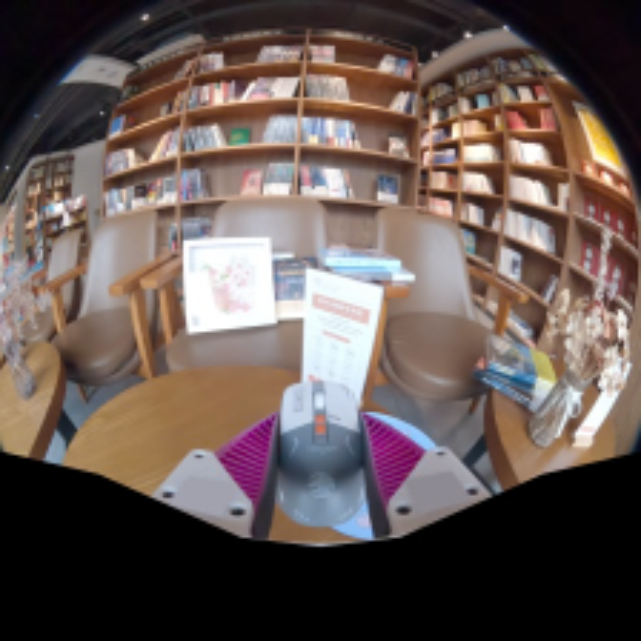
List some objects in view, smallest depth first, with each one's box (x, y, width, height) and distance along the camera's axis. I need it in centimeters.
1. white menu sign: [300, 269, 83, 132], 31.4 cm
2. book: [486, 335, 72, 60], 42.2 cm
3. book: [329, 266, 86, 17], 63.8 cm
4. book: [323, 246, 78, 26], 66.7 cm
5. white framed picture: [183, 238, 95, 97], 73.8 cm
6. brown leather chair: [378, 209, 149, 192], 77.3 cm
7. book: [272, 258, 46, 62], 84.3 cm
8. brown leather chair: [166, 197, 160, 175], 87.7 cm
9. book: [229, 129, 23, 17], 143.3 cm
10. book: [389, 134, 20, 23], 145.1 cm
11. book: [240, 169, 23, 26], 164.7 cm
12. book: [378, 175, 23, 28], 165.7 cm
13. book: [461, 229, 14, 26], 244.4 cm

